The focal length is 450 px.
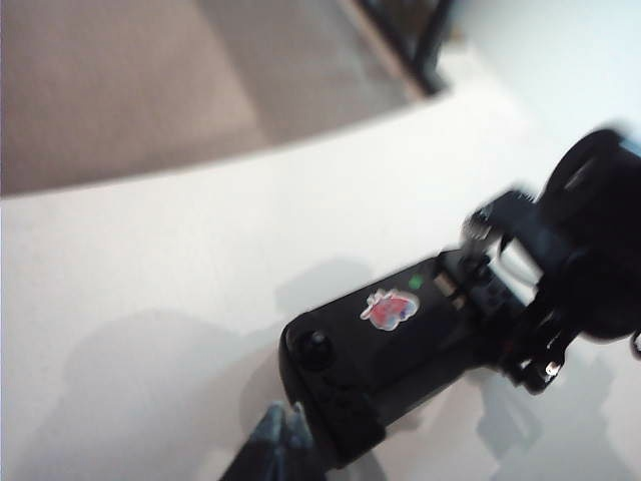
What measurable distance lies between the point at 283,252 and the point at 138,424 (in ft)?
0.59

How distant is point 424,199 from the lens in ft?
1.65

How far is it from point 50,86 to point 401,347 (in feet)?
4.94

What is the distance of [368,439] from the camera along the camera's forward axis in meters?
0.30

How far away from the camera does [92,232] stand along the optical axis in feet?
1.25

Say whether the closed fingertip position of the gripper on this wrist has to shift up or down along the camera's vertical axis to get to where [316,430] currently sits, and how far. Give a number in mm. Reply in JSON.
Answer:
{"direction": "down", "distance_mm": 93}

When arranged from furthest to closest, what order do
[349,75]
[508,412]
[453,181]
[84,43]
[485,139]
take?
[349,75]
[84,43]
[485,139]
[453,181]
[508,412]

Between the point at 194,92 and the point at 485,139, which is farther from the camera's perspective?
the point at 194,92

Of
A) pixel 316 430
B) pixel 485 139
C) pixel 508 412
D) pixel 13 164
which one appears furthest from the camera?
pixel 13 164

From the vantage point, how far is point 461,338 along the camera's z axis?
1.256 ft

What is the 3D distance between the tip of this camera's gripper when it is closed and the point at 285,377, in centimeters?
25.1

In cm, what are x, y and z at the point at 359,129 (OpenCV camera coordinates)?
(3.5, -13.2, 53.4)

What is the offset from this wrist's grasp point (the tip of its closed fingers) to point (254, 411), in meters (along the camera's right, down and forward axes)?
(-0.046, 0.088, 0.245)

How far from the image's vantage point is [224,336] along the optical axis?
1.199 ft

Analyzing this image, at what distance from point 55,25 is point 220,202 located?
61.56 inches

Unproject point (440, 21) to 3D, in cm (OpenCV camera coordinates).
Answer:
(42.1, -83.4, 173.1)

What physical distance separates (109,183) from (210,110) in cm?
120.1

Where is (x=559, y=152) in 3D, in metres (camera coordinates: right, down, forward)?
(0.307, -0.119, 0.610)

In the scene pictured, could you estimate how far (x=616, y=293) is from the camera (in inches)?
11.72

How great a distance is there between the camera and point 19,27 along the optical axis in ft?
4.95

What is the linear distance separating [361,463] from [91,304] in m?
0.24

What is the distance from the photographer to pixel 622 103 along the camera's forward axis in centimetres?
113.4

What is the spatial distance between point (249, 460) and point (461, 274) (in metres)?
0.35

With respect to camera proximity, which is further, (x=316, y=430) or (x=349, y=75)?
(x=349, y=75)

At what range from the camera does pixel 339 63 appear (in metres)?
1.83

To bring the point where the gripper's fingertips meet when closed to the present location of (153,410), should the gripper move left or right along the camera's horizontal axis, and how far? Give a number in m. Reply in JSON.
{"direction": "left", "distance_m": 0.115}

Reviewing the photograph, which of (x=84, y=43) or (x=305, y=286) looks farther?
(x=84, y=43)
